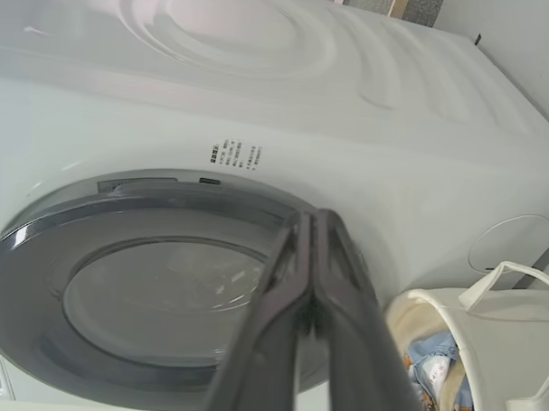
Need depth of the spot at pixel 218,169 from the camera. 45.3 centimetres
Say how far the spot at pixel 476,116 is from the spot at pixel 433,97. 6.0 centimetres
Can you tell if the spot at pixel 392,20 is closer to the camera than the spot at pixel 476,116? No
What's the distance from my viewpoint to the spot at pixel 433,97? 55.5 centimetres
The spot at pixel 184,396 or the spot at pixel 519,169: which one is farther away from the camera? The spot at pixel 184,396
